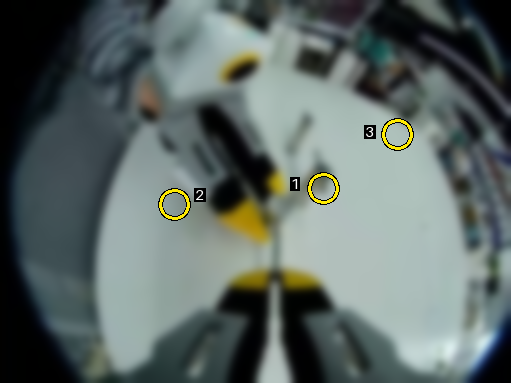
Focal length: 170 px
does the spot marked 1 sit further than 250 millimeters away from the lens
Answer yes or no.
No.
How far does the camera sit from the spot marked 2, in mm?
Relative to the camera, the spot marked 2 sits at a depth of 166 millimeters.
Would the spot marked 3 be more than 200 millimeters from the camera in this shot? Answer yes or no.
Yes.
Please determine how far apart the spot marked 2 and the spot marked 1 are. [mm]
Measured in 3D, the distance from the spot marked 2 to the spot marked 1 is 152 millimeters.
